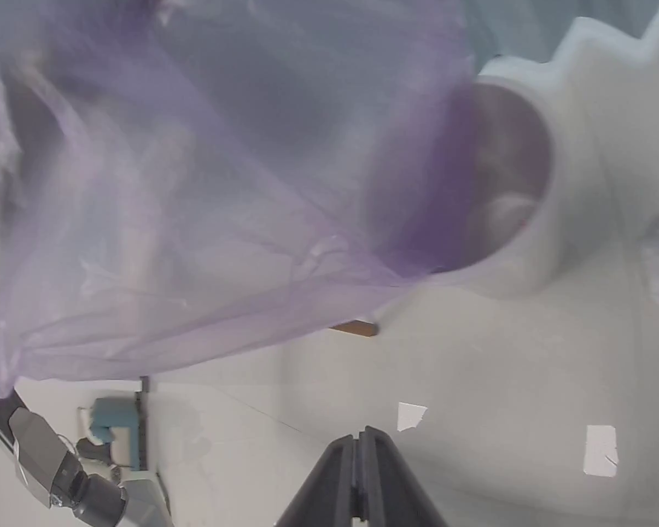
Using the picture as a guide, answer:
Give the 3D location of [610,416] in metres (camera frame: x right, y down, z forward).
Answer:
(0.340, 0.181, 0.210)

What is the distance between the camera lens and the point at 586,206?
1.014ft

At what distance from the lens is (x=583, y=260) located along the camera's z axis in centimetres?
29.5

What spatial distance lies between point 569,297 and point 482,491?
0.315 m

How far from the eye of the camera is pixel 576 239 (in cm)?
31.1

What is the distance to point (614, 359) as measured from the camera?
228 mm

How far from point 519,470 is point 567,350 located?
0.601ft

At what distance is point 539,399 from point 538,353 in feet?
0.208

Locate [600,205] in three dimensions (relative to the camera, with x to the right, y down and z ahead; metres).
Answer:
(0.382, -0.095, 0.292)

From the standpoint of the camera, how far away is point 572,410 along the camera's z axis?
249 mm

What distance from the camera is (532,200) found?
14.65 inches

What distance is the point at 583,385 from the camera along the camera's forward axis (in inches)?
9.83

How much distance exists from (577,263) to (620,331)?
111mm

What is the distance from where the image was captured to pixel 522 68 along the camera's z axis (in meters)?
0.423

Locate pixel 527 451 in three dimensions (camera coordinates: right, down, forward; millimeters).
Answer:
(266, 253, 274)

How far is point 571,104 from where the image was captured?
344 mm

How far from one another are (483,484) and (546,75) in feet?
2.347
